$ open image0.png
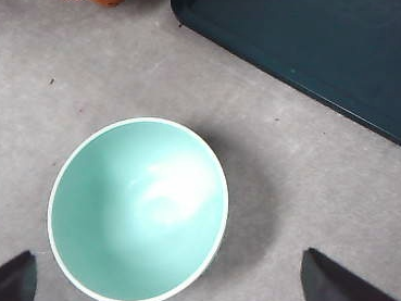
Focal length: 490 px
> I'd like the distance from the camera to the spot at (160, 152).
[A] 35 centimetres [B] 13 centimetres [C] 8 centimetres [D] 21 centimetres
A
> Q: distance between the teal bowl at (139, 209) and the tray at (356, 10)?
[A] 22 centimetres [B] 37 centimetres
A
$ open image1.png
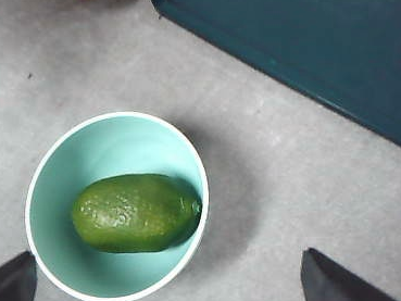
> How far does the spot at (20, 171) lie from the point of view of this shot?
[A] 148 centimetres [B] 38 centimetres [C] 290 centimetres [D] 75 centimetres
B
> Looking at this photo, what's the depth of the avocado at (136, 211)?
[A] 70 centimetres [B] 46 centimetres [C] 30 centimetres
C
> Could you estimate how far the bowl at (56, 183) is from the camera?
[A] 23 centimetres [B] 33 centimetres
B
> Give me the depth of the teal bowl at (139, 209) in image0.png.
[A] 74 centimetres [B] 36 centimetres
B
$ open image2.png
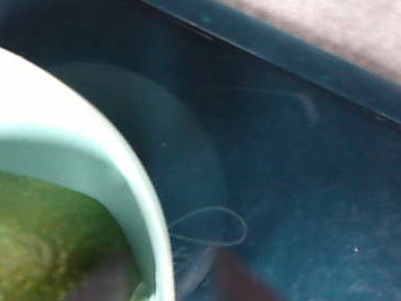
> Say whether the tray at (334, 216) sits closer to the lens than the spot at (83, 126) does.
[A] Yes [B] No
B
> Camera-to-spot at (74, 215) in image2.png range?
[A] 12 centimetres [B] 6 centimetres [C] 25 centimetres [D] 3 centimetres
A
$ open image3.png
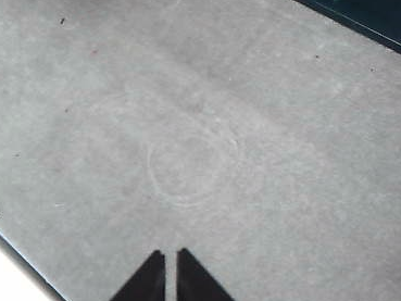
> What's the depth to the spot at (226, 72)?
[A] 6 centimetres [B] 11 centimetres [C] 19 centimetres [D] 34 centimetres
D
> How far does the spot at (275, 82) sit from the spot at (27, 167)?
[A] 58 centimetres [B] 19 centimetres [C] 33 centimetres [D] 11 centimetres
B
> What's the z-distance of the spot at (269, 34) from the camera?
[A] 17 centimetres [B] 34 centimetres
B
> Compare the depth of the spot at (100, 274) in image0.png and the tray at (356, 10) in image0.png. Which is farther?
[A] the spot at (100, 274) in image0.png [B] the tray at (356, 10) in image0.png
B
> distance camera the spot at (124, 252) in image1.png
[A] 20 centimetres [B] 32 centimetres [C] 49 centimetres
B
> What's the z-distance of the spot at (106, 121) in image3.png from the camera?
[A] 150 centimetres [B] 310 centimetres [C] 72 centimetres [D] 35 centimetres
D
